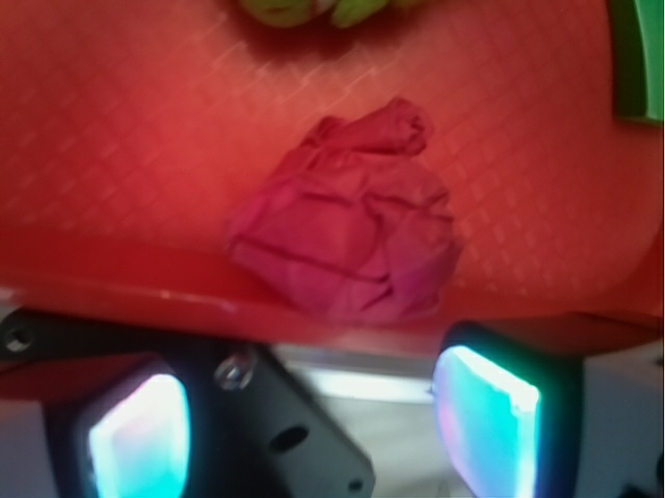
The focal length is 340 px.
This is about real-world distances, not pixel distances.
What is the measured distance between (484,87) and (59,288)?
5.15 inches

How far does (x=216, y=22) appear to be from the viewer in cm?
8.6

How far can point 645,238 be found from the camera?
0.121 meters

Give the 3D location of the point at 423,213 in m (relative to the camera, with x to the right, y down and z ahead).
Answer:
(0.021, -0.008, 0.067)

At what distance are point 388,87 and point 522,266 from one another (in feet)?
0.253

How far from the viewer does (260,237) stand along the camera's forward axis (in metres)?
0.071

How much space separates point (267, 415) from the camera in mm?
101

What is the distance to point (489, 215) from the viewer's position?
11.2cm

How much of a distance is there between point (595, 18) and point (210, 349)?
0.534 ft

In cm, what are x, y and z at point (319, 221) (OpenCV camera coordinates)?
(0.1, -0.6, 6.8)

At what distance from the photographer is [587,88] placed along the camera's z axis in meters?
0.106

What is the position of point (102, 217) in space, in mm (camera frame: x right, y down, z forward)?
(-61, -10, 95)

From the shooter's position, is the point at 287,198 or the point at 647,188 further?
the point at 647,188

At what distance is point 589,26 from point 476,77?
0.159ft

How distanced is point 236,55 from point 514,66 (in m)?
0.084

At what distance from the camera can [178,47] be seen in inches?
3.41

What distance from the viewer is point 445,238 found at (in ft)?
0.219

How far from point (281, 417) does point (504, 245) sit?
9.3 cm

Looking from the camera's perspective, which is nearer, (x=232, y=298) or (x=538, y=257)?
(x=232, y=298)

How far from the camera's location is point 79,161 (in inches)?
3.59
